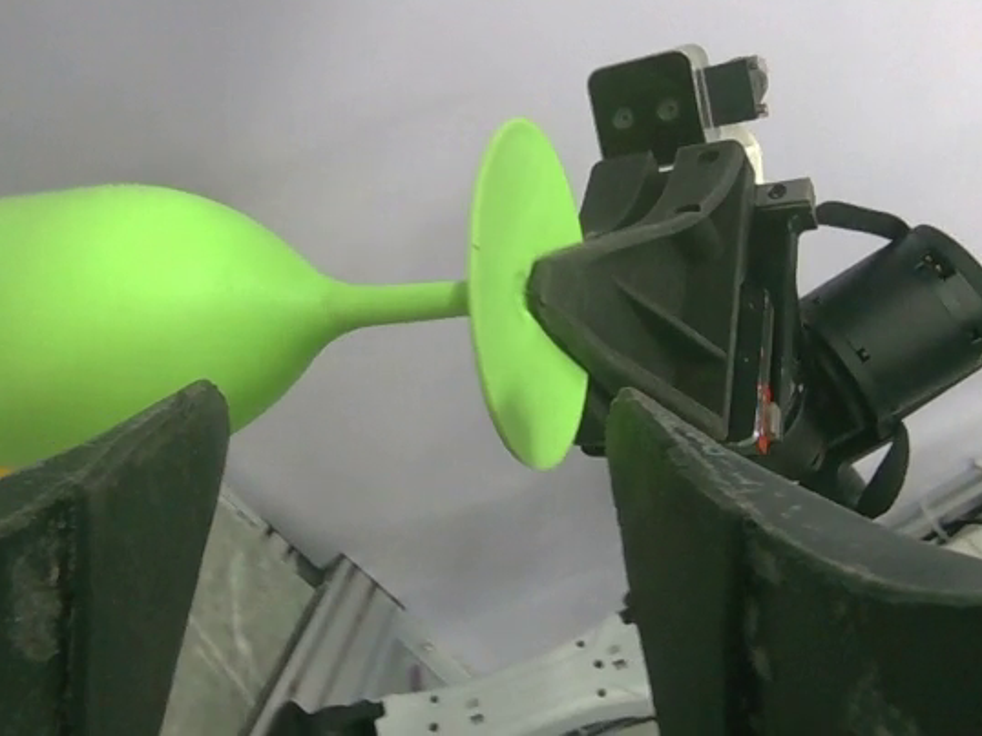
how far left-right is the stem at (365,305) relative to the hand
It's 1.3 centimeters left.
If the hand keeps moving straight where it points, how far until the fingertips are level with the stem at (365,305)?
The stem at (365,305): 3.3 centimeters.
